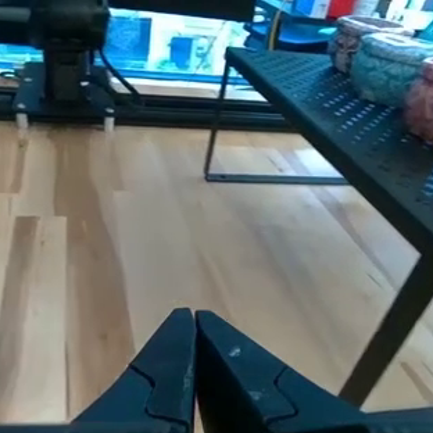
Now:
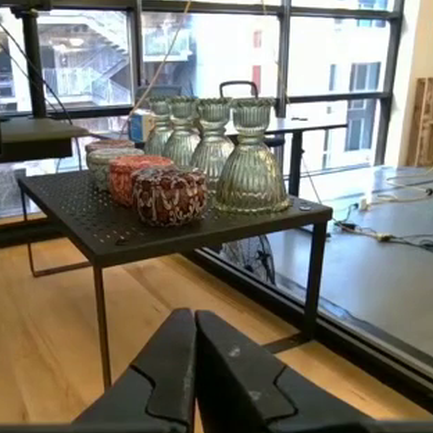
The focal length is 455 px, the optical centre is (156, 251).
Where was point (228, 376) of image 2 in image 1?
on the gripper
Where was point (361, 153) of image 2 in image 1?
out of view
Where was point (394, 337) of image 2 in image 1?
out of view
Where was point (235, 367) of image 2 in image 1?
on the gripper
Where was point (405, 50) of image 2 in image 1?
out of view
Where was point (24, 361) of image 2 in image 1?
hidden
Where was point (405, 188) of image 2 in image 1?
out of view
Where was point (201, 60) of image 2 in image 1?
out of view
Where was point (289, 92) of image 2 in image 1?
out of view
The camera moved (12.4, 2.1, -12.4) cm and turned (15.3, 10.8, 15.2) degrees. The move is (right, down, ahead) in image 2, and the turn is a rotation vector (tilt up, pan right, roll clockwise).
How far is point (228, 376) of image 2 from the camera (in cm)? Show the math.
Match in image 1: it moves with the camera, so can't triangulate
Depth ≈ 7.4 cm
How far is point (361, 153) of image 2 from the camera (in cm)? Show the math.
Match in image 1: out of view, so can't triangulate
Depth ≈ 439.9 cm
